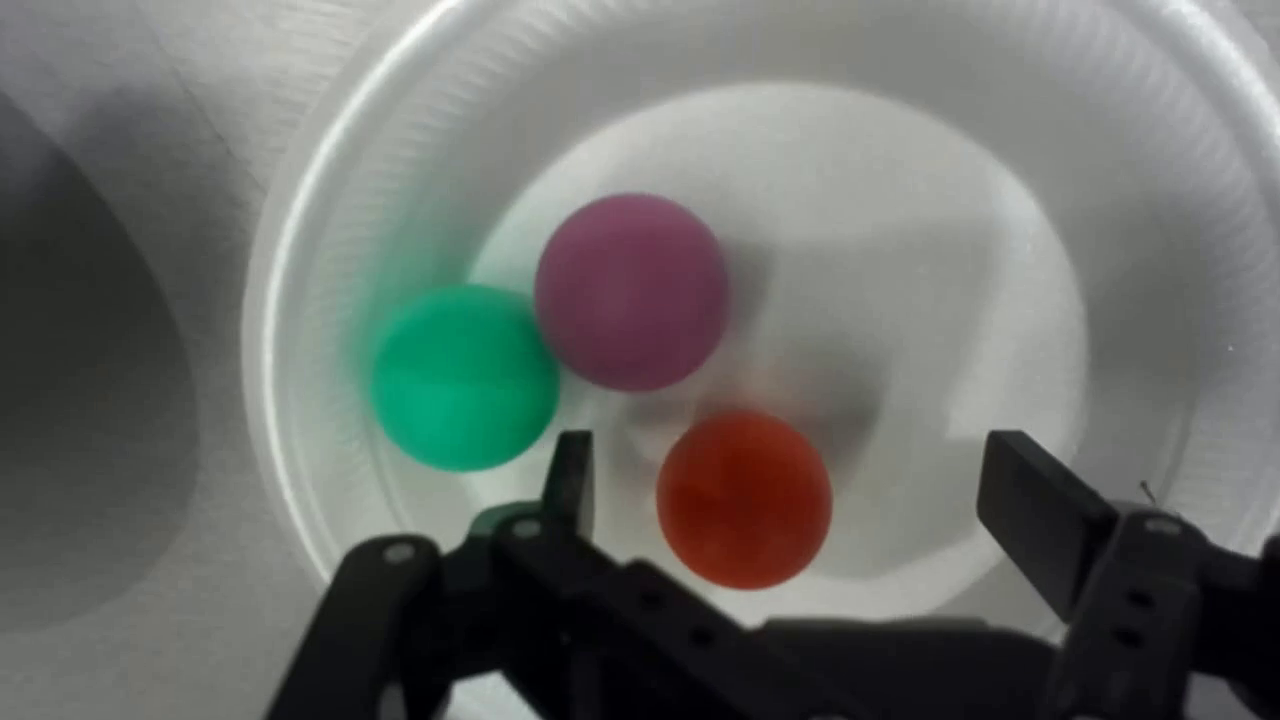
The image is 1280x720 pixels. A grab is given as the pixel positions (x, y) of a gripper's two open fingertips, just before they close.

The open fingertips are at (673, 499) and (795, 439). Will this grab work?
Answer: No

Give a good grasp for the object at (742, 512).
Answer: [[614, 496], [866, 454]]

